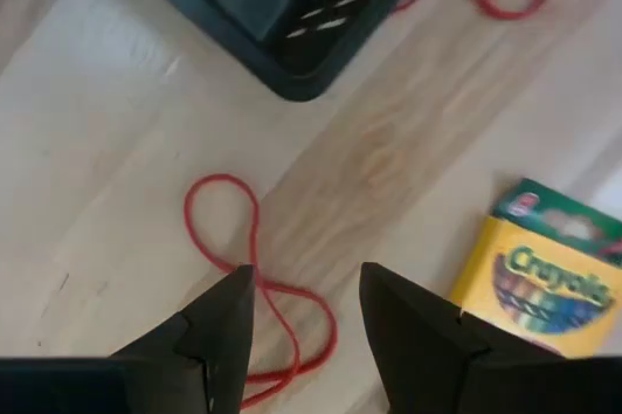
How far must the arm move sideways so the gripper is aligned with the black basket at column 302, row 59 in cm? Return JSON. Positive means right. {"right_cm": -0.5}
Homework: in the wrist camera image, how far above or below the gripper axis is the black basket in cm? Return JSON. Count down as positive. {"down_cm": -5.9}
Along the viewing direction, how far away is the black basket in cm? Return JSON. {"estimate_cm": 7.5}
